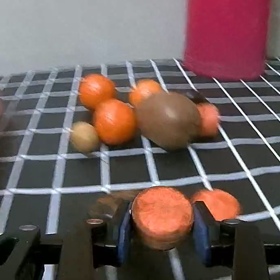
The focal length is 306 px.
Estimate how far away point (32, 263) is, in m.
0.081
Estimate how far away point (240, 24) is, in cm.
39.4
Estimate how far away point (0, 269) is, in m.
0.066
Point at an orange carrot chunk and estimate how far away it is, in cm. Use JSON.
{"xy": [162, 217], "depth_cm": 13.2}
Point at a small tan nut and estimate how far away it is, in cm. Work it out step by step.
Position in the image: (84, 137)
Endpoints: (78, 121), (88, 152)
Span in the image = √((88 − 78)² + (152 − 121)²) = 33 px
Physical span ≈ 2.9 cm
Distance from the camera = focal length × physical span / span in the image = 306 × 2.9 / 33 = 26.9 cm
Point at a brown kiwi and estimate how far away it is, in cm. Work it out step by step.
Position in the image: (168, 119)
Endpoints: (140, 132), (197, 109)
Span in the image = √((197 − 140)² + (132 − 109)²) = 61 px
Physical span ≈ 5.5 cm
Distance from the camera = focal length × physical span / span in the image = 306 × 5.5 / 61 = 27.6 cm
